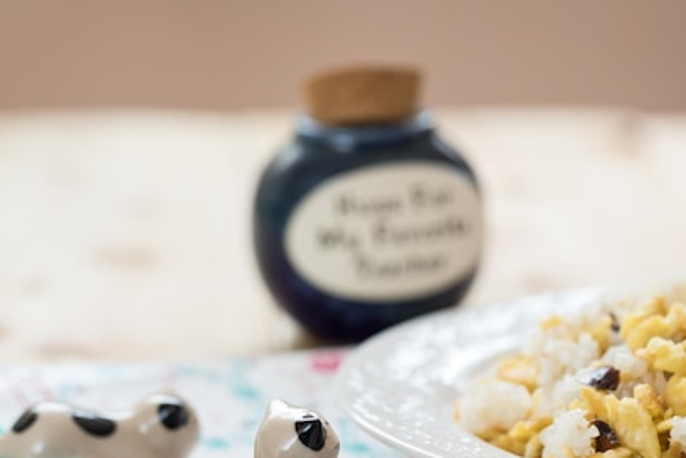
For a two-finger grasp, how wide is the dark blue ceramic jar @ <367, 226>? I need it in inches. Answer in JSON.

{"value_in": 3.1}

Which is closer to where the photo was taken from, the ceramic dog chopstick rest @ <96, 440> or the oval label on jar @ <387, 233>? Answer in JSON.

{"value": "ceramic dog chopstick rest"}

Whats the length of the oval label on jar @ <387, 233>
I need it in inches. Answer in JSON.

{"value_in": 2.7}

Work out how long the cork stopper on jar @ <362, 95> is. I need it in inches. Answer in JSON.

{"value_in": 1.5}

